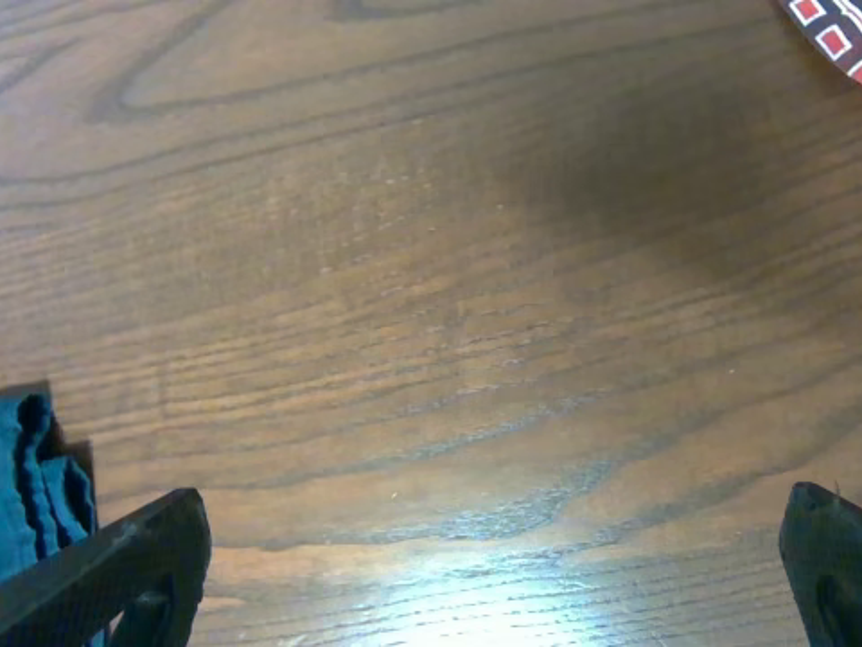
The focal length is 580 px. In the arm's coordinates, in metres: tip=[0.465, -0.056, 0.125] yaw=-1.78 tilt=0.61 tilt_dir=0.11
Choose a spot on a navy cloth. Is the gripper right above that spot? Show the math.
Navy cloth: pixel (6, 502)
Going straight down, the gripper lands at: (566, 463)
Offset right in the picture ≈ -0.265 m
Offset up in the picture ≈ -0.027 m
Picture right, in the arm's axes = (cos(yaw), sin(yaw)) = (cos(-1.78), sin(-1.78)) = (-0.208, -0.978)
Picture up, in the arm's axes = (-sin(yaw), cos(yaw)) = (0.978, -0.208)
Move = offset right · picture right + offset up · picture up = -0.265 · (-0.208, -0.978) + (-0.027) · (0.978, -0.208) = (0.029, 0.265) m
Target = tip + move = (0.465, -0.056) + (0.029, 0.265) = (0.494, 0.209) m
Length of the move = √(0.029² + 0.265²) = 0.267 m
Lined up (within 0.02 m)? 0.267 ≥ 0.02, so no
